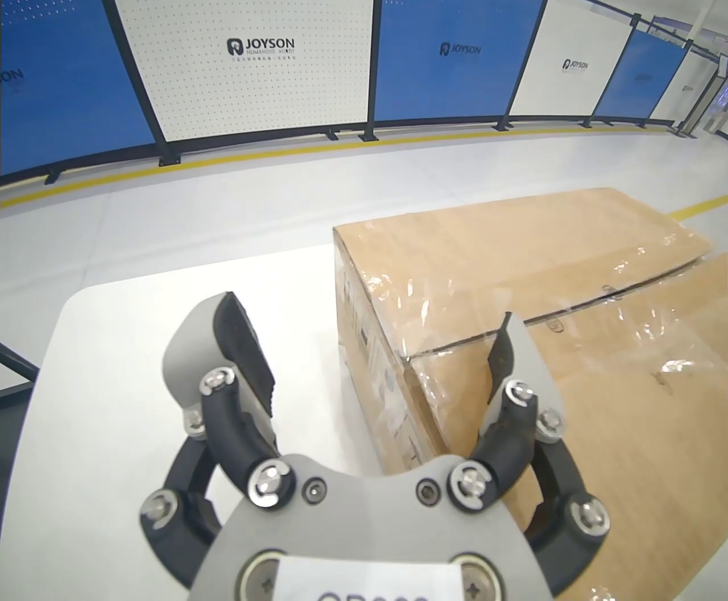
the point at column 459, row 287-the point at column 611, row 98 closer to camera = The point at column 459, row 287
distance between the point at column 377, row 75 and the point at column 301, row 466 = 8.5 ft
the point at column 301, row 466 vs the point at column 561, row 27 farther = The point at column 561, row 27
